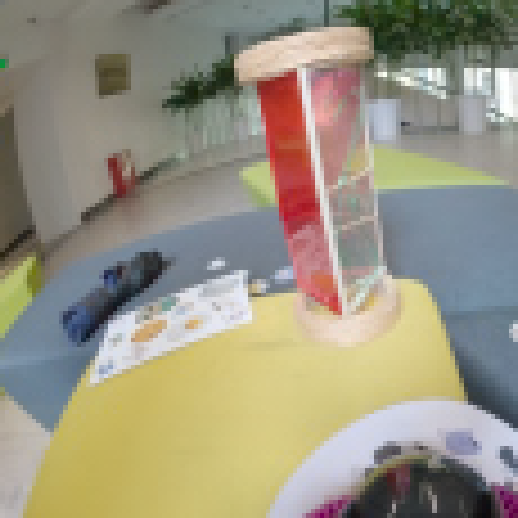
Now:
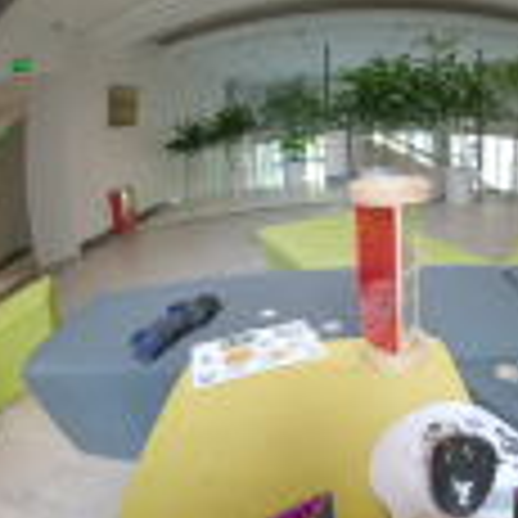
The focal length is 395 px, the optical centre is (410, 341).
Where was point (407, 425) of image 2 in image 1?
[343, 449]
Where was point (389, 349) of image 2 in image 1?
[330, 307]
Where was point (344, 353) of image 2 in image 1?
[277, 316]
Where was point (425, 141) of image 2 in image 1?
[435, 74]
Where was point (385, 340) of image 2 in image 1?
[323, 293]
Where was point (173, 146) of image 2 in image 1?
[171, 103]
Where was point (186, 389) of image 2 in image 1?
[85, 385]
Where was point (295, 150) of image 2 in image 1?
hidden
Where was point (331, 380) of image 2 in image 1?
[247, 362]
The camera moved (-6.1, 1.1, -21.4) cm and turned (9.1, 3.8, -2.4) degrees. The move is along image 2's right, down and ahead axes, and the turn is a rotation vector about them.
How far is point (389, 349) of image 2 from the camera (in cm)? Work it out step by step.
In image 1: (330, 307)
Lens distortion: small
Corrected for the turn = (330, 307) rotated by (-9.1, -3.8, 2.4) degrees = (303, 366)
Shift in x = 303 - 389 = -86 px
Pixels from centre = 303 - 410 = -107 px
Depth = (focal length * move right - pixels from centre * move ahead) / shift = (395 * (-6.1) - (-107) * (-21.4)) / (-86) = (-2409.5 - 2289.8) / (-86) = -4699.3 / (-86) = 54.6 cm
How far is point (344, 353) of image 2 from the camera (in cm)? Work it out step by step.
In image 1: (277, 316)
Lens distortion: too large to triangulate
Depth: about 58.6 cm
